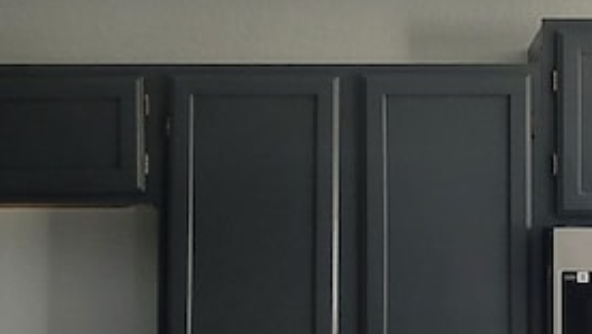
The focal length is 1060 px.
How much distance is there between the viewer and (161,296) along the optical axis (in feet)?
7.04

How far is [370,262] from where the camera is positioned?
6.89 ft

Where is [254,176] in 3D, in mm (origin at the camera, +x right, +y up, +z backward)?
(-82, -20, -2149)

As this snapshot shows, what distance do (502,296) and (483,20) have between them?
695 millimetres

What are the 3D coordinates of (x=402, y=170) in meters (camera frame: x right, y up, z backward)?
(0.21, -0.01, -2.12)

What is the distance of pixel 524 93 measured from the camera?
2105 millimetres

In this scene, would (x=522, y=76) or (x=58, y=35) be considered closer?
(x=522, y=76)

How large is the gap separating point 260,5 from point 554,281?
37.7 inches

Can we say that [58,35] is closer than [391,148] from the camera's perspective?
No

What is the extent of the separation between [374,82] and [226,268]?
477 mm

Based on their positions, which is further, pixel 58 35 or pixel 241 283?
pixel 58 35

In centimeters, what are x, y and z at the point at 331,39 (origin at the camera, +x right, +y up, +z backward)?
(8, 29, -247)

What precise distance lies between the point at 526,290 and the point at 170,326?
0.71 metres

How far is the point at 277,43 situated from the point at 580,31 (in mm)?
718

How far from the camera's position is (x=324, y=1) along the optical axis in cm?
248

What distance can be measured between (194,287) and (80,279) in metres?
0.45

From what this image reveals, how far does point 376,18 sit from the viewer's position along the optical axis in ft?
8.06

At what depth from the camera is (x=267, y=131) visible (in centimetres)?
216

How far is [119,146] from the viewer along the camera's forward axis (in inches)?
86.1

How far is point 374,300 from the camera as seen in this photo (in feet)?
6.87

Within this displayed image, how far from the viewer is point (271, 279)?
212cm
